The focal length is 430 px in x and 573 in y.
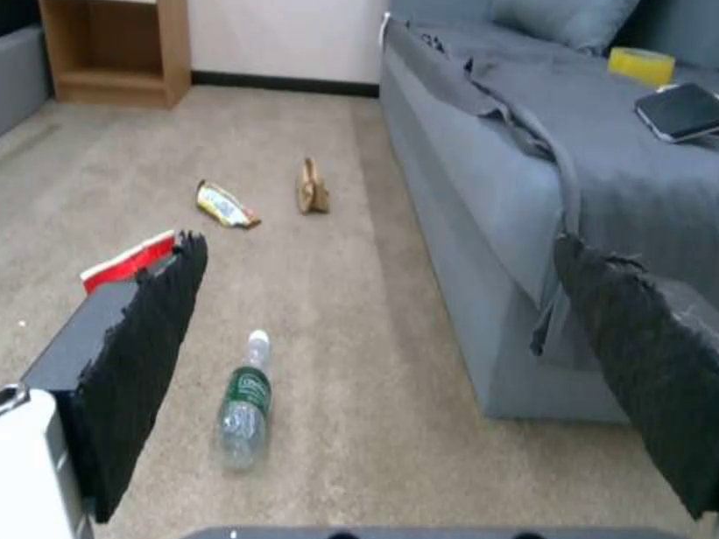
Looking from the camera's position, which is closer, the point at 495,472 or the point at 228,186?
the point at 495,472

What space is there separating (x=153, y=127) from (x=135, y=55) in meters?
0.49

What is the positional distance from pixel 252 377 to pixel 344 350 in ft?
0.63

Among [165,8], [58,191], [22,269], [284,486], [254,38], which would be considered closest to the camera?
[284,486]

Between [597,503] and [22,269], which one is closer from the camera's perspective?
[597,503]

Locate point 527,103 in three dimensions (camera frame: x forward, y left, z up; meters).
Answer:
(0.624, -0.246, 0.183)

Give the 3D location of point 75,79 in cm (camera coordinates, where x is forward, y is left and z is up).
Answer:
(149.7, 103.4, 52.1)

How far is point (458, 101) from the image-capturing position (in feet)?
2.39

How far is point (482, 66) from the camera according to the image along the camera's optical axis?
759 mm

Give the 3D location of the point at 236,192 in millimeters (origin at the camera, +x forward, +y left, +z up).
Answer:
(1105, 325, 151)

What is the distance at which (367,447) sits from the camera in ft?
1.92

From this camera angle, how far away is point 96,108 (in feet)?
4.84

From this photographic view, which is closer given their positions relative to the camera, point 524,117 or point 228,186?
point 524,117

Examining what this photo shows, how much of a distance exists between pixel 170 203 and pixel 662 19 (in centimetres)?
131.7

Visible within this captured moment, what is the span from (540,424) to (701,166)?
1.073 ft

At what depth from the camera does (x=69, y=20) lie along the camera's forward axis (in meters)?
1.52

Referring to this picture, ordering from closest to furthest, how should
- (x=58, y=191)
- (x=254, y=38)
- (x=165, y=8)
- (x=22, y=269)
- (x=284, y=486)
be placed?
(x=284, y=486) → (x=22, y=269) → (x=58, y=191) → (x=165, y=8) → (x=254, y=38)

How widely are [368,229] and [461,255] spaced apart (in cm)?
34.6

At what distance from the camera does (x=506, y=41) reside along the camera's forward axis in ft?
3.65

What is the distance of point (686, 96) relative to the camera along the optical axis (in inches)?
25.69

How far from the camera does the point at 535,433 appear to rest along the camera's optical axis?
0.63 m

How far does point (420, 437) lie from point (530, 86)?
47.1 cm

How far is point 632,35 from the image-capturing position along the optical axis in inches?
46.77
